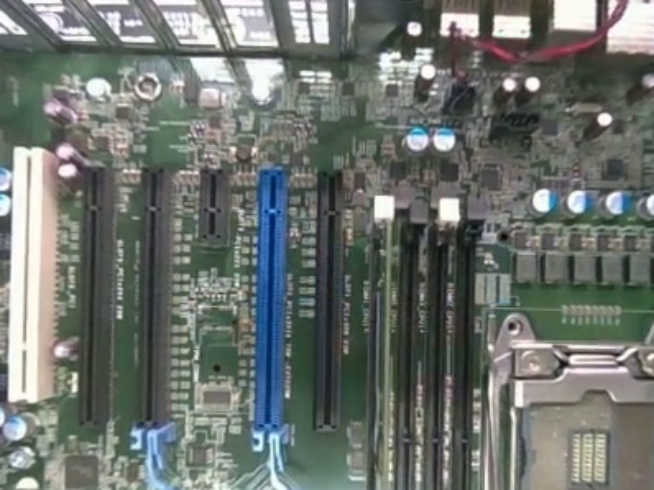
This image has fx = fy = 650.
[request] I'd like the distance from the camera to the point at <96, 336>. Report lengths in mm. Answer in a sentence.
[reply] In this image, the depth of the point at <96, 336> is roughly 229 millimeters.
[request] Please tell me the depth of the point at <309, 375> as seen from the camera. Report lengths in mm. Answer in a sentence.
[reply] Along the camera's viewing axis, the point at <309, 375> is 234 millimeters out.
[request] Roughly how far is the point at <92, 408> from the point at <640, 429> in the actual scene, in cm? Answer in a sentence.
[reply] The vector from the point at <92, 408> to the point at <640, 429> has a length of 19.9 centimeters.
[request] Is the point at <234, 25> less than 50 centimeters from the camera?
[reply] Yep.
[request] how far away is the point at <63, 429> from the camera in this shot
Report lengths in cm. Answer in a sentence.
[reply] The estimated depth of the point at <63, 429> from the camera is 23.4 centimeters.
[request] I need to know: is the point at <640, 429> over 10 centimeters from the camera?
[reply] Yep.
